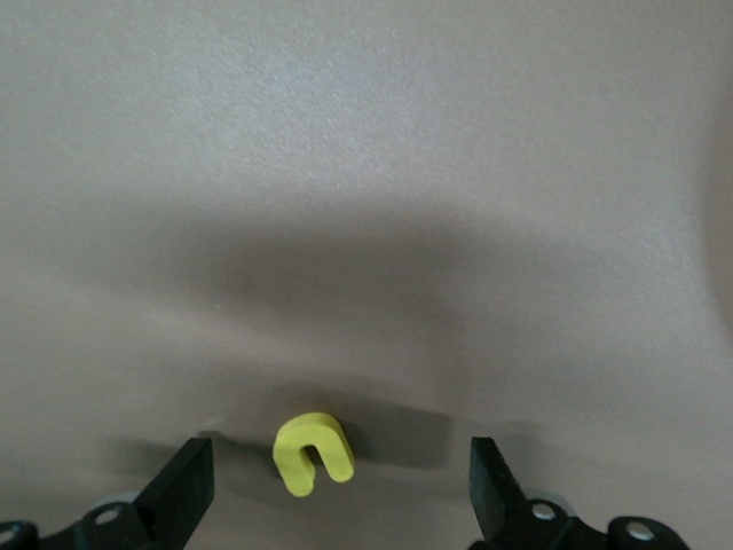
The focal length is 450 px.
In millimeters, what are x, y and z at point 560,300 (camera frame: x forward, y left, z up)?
(147, -63, -7)

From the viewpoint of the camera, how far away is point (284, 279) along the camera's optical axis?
0.139 meters

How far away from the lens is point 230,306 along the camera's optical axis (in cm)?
14.0

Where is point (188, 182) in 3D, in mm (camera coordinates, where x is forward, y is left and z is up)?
(132, 54, 29)

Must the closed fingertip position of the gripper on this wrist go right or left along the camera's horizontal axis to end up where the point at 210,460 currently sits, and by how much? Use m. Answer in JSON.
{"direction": "left", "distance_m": 0.043}

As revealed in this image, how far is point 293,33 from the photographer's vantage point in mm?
126

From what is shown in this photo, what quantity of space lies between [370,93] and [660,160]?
0.310ft

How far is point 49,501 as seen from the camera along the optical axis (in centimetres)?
14.9

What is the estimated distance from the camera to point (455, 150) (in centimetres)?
13.6

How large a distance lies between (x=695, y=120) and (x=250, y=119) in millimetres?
139

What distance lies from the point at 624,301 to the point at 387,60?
0.110m

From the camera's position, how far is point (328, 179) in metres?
0.135

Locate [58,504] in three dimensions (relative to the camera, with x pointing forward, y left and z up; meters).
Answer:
(0.149, 0.106, -0.076)

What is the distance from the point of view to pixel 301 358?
0.476 feet

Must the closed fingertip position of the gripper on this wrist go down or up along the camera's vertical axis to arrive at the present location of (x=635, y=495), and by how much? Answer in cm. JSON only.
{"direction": "down", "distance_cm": 1.9}

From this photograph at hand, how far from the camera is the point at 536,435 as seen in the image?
0.513 ft

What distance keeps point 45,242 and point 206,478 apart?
0.293 ft

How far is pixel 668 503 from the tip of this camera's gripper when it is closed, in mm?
126

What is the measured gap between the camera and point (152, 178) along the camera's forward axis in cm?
13.1

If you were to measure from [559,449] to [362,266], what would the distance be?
0.098 metres

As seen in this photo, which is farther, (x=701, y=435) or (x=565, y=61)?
(x=701, y=435)

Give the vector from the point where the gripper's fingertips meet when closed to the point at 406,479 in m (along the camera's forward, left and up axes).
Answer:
(-0.007, -0.023, -0.009)

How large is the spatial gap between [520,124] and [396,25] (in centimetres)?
4.7
